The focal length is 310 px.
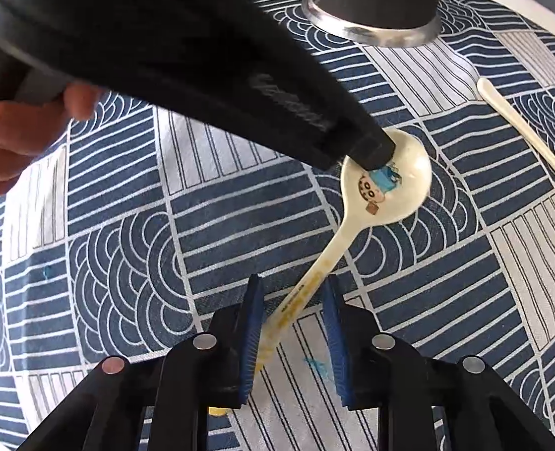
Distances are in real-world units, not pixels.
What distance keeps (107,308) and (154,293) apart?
0.03 metres

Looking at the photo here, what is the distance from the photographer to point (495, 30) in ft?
0.62

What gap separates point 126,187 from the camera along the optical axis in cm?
16.0

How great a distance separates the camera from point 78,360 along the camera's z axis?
0.418ft

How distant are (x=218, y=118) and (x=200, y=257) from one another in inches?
3.95

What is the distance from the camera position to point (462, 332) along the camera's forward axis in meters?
0.12

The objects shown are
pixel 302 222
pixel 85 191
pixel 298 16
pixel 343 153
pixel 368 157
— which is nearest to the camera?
pixel 343 153

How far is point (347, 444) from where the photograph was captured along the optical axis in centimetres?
10.5

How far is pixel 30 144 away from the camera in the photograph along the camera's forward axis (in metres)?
0.06

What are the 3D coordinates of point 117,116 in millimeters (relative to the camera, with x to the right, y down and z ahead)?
(-113, -74, 183)

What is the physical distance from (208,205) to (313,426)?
0.12m

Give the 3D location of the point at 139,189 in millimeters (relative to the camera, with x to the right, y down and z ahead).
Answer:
(-78, -19, 158)

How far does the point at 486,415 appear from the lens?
0.05 meters

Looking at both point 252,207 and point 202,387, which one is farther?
point 252,207

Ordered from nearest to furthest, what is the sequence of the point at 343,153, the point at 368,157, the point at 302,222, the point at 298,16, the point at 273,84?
the point at 273,84
the point at 343,153
the point at 368,157
the point at 302,222
the point at 298,16

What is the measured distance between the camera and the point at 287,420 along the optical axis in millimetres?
112

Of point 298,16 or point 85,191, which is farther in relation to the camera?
point 298,16

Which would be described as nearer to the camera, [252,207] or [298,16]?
[252,207]

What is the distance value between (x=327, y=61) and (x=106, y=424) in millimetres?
213

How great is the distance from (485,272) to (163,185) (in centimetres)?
17.4

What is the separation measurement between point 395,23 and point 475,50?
76mm

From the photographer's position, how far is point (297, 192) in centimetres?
14.8

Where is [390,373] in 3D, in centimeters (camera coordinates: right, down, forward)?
(2.8, 3.8, 6.7)
